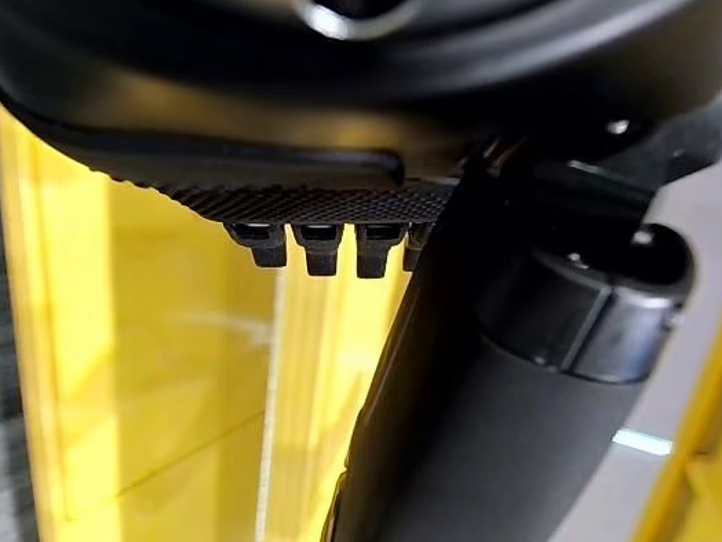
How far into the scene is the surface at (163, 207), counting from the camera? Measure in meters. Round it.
0.61 meters, roughly.
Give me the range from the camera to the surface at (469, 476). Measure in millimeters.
I'd estimate 72 millimeters.
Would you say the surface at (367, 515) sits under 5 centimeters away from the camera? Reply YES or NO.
NO
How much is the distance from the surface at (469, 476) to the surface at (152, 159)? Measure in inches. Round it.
It comes to 3 inches.
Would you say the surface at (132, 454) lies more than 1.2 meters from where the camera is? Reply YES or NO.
NO
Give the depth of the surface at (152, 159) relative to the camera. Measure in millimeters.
Its depth is about 66 millimeters.
